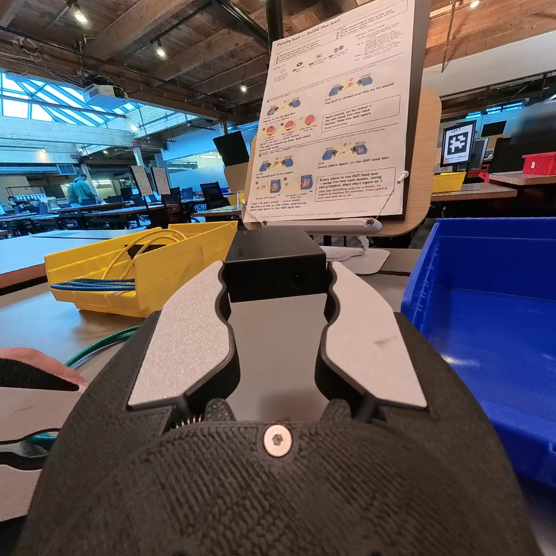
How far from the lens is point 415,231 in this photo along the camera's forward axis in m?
1.770

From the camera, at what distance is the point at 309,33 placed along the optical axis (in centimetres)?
49.4

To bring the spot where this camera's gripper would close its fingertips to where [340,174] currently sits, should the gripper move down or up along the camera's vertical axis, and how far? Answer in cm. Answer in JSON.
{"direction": "up", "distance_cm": 16.9}

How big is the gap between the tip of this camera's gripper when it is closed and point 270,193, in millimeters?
351

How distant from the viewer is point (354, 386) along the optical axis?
6.5 cm

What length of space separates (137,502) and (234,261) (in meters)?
0.090

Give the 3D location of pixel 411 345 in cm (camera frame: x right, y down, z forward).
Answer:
(4.4, 2.2, 7.7)

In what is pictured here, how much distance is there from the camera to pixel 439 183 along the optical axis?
4.717 ft

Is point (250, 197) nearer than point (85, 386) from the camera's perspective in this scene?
No

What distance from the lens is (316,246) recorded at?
13.0 centimetres

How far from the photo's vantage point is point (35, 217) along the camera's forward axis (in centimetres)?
421.0

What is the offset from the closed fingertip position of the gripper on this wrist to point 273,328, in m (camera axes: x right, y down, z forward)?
(-0.006, 0.074, 0.157)

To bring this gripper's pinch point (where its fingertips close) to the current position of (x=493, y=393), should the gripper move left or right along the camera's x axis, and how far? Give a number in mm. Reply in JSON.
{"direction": "right", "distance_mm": 172}

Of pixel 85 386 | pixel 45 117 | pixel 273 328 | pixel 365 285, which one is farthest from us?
pixel 45 117

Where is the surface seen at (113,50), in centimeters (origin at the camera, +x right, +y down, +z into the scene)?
(-269.8, -372.1, 381.6)

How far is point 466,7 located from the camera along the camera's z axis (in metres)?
4.006

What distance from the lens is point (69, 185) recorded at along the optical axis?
4.918m

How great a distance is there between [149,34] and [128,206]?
2894 mm

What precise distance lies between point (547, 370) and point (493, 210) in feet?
5.251

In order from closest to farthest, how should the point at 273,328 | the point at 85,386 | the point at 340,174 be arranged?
1. the point at 85,386
2. the point at 273,328
3. the point at 340,174

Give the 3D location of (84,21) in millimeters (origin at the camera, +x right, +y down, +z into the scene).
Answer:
(-2717, -3614, 3283)

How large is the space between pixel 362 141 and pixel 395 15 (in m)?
0.241

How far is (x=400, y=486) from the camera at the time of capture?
0.144 feet

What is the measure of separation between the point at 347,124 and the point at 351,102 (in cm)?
4.3

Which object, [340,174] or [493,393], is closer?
[493,393]

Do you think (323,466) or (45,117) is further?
(45,117)

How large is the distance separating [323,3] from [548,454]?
4.594 metres
